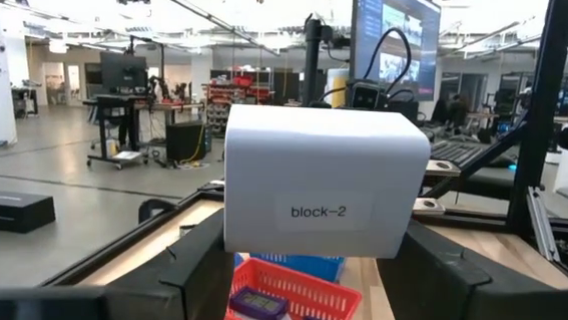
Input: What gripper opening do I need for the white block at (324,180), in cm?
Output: ~4.4 cm
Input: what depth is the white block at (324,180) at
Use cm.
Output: ~7.3 cm
